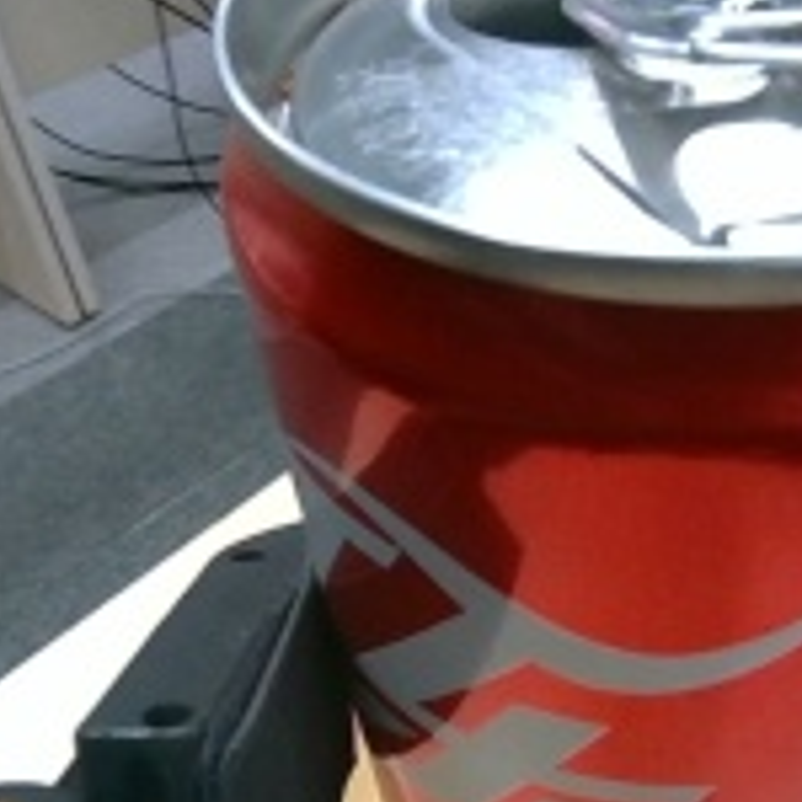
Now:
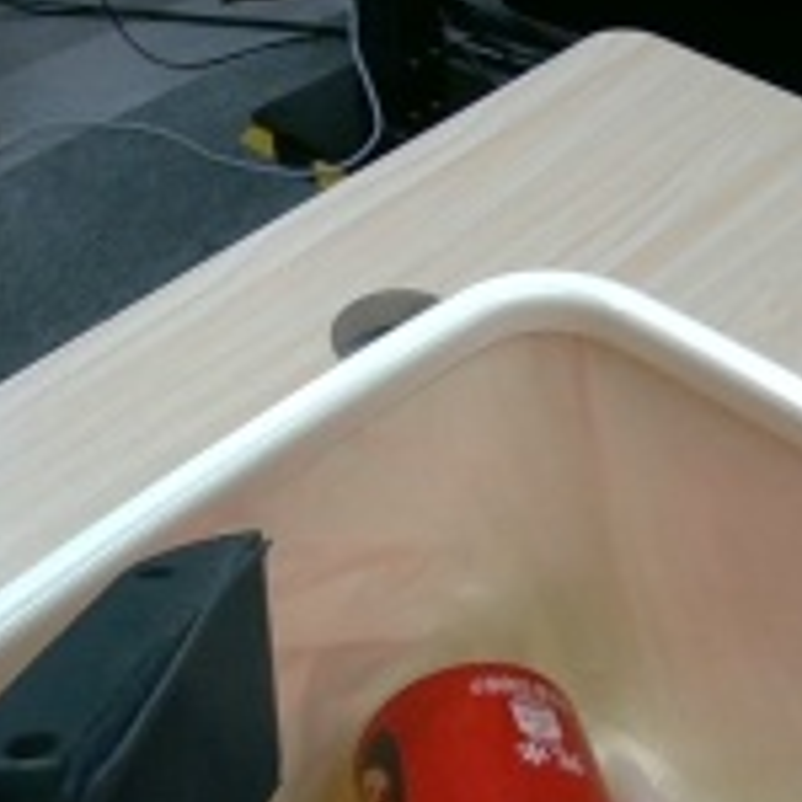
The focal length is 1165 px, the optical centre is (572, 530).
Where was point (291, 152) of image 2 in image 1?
hidden
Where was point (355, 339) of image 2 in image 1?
hidden
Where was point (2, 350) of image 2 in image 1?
[114, 508]
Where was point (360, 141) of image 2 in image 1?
hidden
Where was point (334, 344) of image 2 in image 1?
hidden
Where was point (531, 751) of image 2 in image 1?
out of view
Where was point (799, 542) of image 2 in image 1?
out of view
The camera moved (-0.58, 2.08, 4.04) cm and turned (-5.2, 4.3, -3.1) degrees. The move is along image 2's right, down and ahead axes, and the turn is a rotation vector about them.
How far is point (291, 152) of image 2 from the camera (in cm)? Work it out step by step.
Same point in image 1: hidden, so can't triangulate
Estimated depth ≈ 155.4 cm
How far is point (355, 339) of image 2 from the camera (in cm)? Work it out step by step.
Same point in image 1: hidden, so can't triangulate
Estimated depth ≈ 42.9 cm
